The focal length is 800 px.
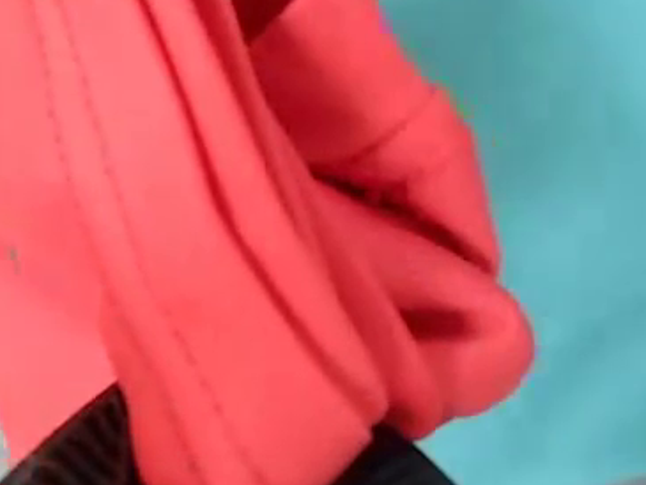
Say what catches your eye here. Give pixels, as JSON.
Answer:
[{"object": "red shirt", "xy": [241, 273]}]

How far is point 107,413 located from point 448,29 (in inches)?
4.63

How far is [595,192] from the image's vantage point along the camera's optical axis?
191 millimetres

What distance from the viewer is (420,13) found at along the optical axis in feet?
0.602

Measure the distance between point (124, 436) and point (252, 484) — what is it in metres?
0.021

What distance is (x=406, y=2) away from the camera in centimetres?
18.3

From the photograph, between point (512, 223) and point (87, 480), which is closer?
point (87, 480)

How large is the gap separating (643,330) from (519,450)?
0.139ft

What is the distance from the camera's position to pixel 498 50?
7.27 inches

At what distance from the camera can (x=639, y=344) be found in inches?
7.81

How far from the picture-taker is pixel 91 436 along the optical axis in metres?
0.107

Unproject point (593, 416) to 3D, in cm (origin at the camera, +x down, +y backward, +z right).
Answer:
(4.4, -20.3, 6.7)

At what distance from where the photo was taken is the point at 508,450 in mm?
204

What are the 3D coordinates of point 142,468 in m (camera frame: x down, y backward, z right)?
(0.031, -0.107, -0.024)

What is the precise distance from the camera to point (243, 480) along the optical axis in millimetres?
100

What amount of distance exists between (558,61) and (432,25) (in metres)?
0.029
